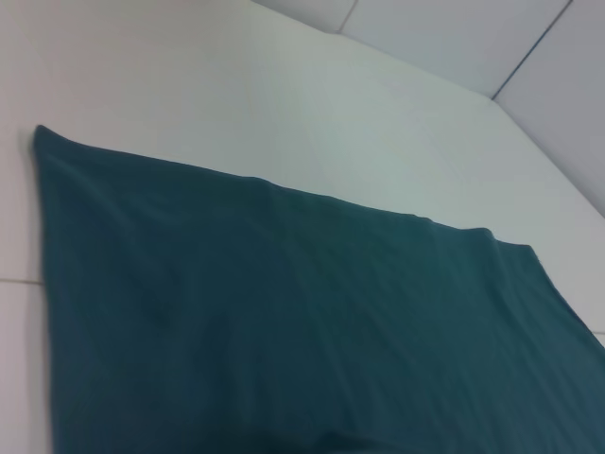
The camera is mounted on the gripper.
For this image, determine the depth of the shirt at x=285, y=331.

It's 14.2 inches away.

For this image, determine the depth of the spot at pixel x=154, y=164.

It's 16.7 inches away.

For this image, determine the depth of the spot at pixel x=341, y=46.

It's 34.7 inches away.

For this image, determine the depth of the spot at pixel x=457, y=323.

It's 18.4 inches away.

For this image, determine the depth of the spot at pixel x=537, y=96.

It's 41.6 inches away.

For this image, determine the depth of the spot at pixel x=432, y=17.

It's 37.3 inches away.

